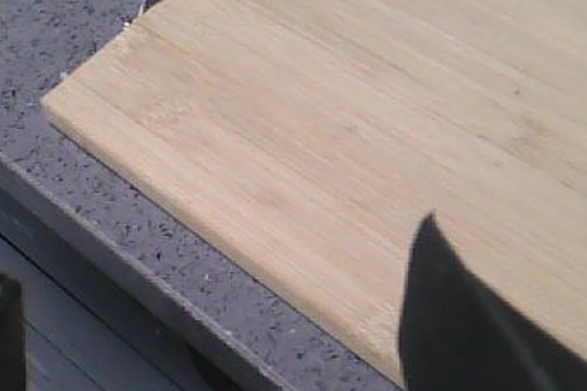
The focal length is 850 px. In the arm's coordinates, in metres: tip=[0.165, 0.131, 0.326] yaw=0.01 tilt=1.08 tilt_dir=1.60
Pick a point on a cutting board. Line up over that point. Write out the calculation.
Cutting board: at (419, 111)
Spot straight below the gripper: below the picture
Error right in the picture ≈ 0.089 m
Error up in the picture ≈ 0.191 m
Picture right, in the arm's axes = (cos(yaw), sin(yaw)) = (cos(0.01), sin(0.01)) = (1.000, 0.010)
Picture up, in the arm's axes = (-sin(yaw), cos(yaw)) = (-0.010, 1.000)
Move = error right × picture right + error up × picture up = 0.089 × (1.000, 0.010) + 0.191 × (-0.010, 1.000) = (0.087, 0.192) m
Target = tip + move = (0.165, 0.131) + (0.087, 0.192) = (0.252, 0.323) m
Length of the move = √(0.087² + 0.192²) = 0.211 m
Lined up to begin with (within 0.02 m)? 0.211 ≥ 0.02, so no
